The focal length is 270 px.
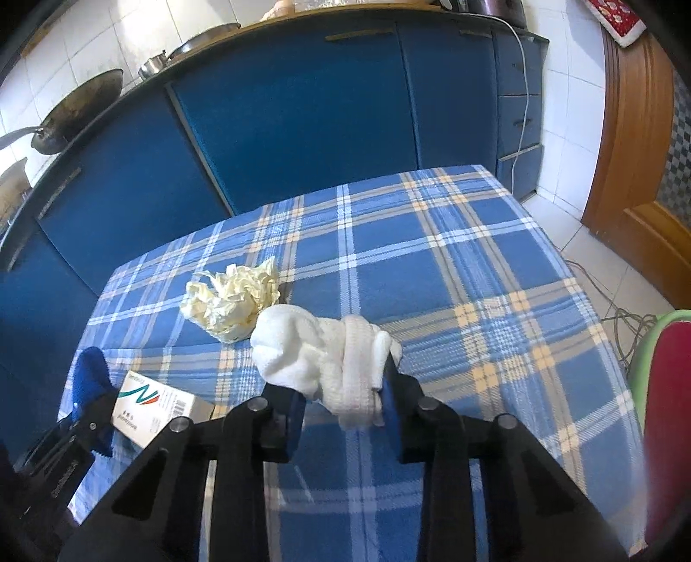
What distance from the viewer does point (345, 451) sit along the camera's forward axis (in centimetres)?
11.1

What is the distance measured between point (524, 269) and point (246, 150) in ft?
1.54

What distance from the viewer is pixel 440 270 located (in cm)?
16.7

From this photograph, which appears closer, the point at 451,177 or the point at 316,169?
the point at 451,177

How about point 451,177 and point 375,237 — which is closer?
point 375,237

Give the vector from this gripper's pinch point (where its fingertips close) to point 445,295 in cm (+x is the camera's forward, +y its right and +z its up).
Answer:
(2.4, 6.1, 3.1)

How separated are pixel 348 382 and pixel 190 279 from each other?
0.21 metres

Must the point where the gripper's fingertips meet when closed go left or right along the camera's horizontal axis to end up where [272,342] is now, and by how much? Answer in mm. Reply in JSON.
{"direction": "left", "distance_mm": 28}

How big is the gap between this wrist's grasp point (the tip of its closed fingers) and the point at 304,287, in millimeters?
74

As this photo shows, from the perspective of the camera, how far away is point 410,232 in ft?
0.65

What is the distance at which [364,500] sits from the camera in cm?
9.2

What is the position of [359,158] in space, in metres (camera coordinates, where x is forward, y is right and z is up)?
(0.540, 0.039, 0.283)

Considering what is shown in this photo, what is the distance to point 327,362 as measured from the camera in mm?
103

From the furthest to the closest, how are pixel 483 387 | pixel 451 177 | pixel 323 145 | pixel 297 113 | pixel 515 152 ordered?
pixel 515 152 → pixel 323 145 → pixel 297 113 → pixel 451 177 → pixel 483 387

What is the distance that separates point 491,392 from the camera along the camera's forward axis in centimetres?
10.9

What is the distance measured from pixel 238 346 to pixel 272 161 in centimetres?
41.0

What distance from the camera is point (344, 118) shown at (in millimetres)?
463

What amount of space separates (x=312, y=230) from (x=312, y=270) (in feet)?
0.17

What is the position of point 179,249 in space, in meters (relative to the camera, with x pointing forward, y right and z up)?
(0.289, -0.208, 0.047)

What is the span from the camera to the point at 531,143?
77.9 cm

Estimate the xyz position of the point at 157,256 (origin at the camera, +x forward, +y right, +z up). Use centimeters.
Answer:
(30.0, -25.5, 4.1)

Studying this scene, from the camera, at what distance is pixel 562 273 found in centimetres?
13.6

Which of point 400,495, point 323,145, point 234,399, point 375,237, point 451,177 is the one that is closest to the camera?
point 400,495

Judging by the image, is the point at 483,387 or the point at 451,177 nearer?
the point at 483,387

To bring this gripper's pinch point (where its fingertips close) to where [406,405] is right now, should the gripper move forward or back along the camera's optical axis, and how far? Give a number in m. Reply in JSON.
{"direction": "back", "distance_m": 0.048}

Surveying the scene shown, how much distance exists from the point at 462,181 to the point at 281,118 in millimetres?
360

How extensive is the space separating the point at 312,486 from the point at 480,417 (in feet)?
0.29
